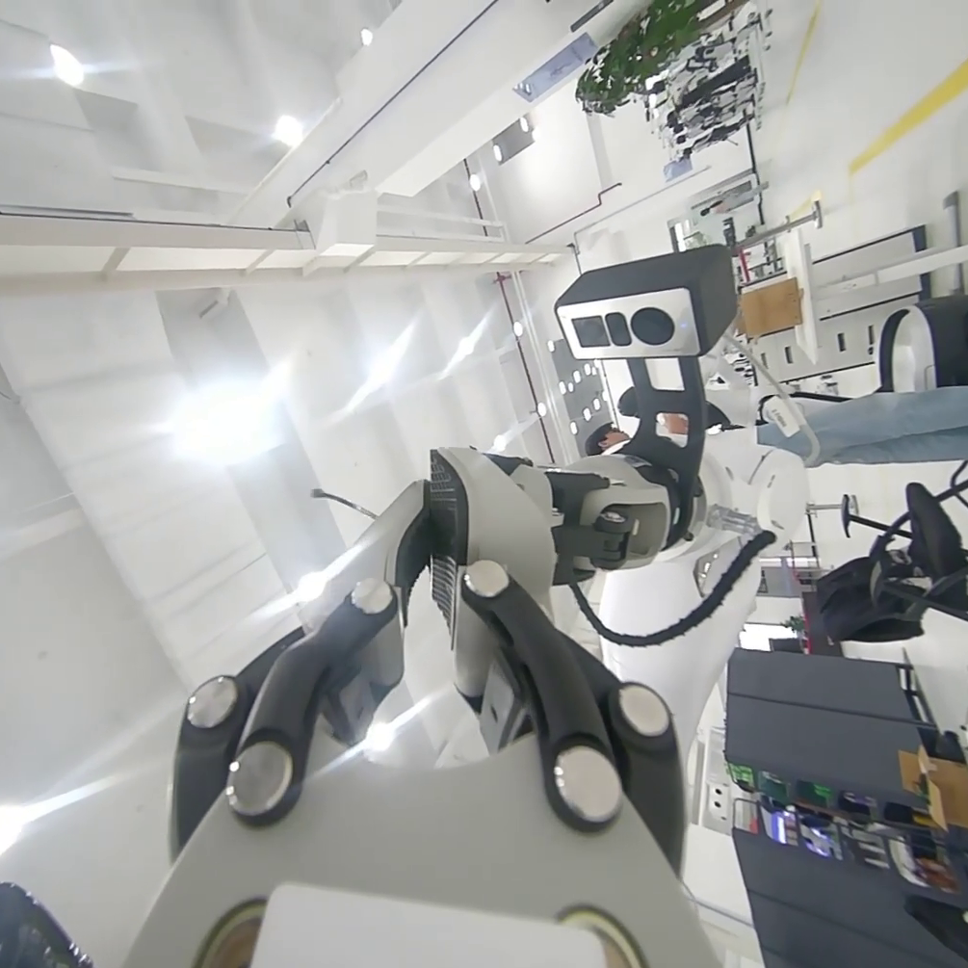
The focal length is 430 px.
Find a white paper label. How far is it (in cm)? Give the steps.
Pixel: (333, 952)
Opposite edges: (255, 950), (602, 950)
Size in the image = 602 - 255 = 347 px
Physical size ~ 3.7 cm
Depth = focal length * physical size / size in the image = 430 * 3.7 / 347 = 4.6 cm
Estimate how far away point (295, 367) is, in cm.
517.4
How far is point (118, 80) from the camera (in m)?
3.605
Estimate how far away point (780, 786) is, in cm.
397.3
